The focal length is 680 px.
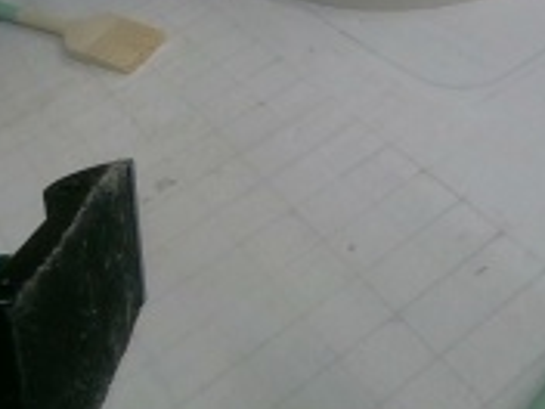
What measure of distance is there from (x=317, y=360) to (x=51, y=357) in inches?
5.71

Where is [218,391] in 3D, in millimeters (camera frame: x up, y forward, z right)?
(-58, 211, -17)

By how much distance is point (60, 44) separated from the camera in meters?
0.356

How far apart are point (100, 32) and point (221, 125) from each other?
0.101 m

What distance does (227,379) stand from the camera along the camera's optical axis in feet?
0.701

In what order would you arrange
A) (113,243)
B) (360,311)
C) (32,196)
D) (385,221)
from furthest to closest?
(32,196) > (385,221) > (360,311) > (113,243)

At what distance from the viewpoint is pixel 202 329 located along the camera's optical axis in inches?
8.93

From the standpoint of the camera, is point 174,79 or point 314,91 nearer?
point 314,91

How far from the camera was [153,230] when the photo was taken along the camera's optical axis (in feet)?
0.851

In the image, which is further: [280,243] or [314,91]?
[314,91]

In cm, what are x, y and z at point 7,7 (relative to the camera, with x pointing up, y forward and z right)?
(11.2, 38.2, -15.0)

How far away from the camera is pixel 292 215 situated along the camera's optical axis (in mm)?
250

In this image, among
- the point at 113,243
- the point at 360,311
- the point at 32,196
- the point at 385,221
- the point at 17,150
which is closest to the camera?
the point at 113,243

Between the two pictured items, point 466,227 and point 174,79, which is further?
point 174,79

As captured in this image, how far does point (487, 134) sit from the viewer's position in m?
0.256

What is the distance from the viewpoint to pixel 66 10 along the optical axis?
0.377m

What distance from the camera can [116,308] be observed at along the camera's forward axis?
0.096 m

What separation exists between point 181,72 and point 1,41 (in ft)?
0.390

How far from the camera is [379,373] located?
8.04 inches

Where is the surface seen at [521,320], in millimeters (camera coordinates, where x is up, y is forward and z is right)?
(-36, 205, 77)

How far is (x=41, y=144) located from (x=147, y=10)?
0.332ft

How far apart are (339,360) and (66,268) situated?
14.3 cm

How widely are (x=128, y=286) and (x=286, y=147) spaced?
174 millimetres
